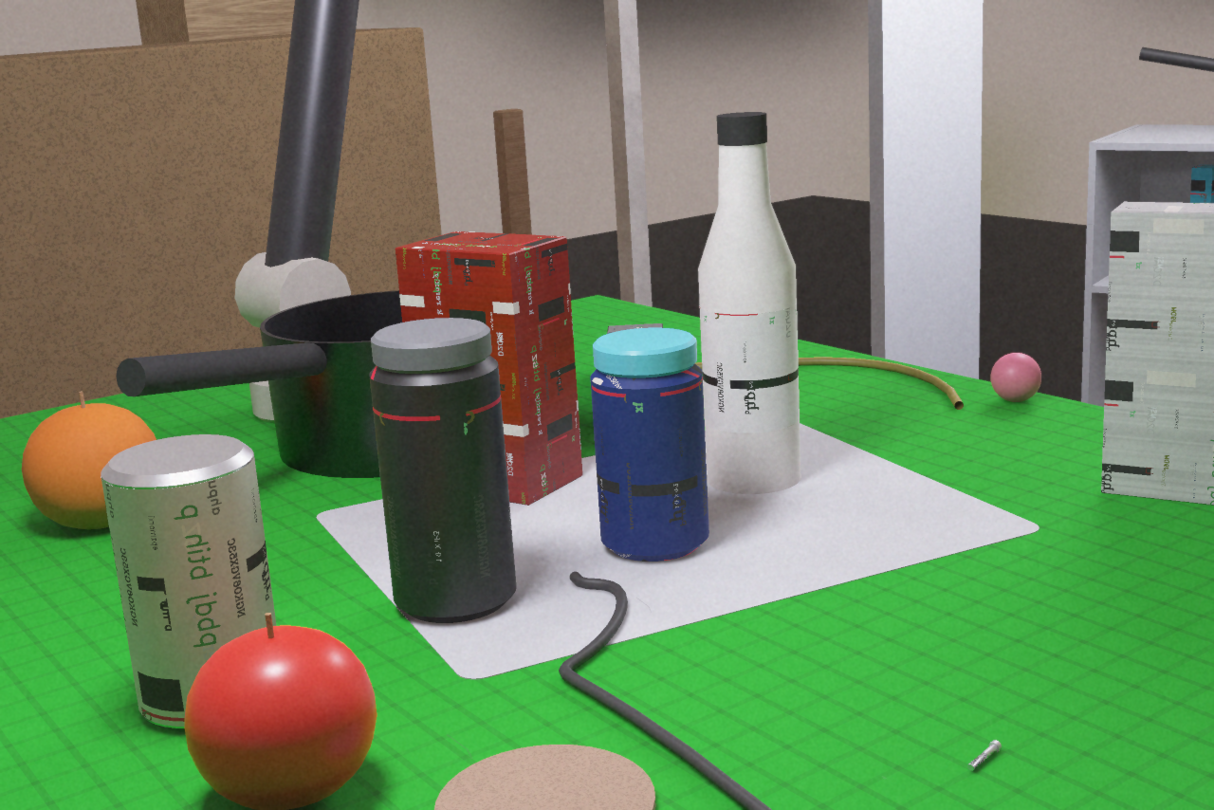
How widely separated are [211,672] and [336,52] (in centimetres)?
65.0

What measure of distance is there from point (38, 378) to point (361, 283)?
0.585 m

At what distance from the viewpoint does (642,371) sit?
786mm

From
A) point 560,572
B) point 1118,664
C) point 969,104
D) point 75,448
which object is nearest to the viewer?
point 1118,664

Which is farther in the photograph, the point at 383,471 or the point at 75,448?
the point at 75,448

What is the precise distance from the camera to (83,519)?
0.901 m

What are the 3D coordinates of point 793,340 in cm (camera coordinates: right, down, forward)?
(11.5, -3.9, 90.5)

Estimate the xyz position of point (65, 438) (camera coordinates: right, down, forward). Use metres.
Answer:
(-0.328, 0.020, 0.892)

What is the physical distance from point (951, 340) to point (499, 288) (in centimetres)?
174.2

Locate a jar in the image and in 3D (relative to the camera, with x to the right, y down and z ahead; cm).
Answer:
[650, 444], at (2.3, 2.1, 79.5)

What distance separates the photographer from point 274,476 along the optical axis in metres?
1.010

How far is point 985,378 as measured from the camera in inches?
150.45

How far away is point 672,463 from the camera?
0.800 m

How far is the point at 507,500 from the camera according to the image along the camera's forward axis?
0.761m

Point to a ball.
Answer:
(1016, 377)

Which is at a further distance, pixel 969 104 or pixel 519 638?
pixel 969 104

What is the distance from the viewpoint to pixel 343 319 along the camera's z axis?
3.676 feet

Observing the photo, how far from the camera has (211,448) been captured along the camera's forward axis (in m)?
0.660

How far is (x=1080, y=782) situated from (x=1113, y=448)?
340mm
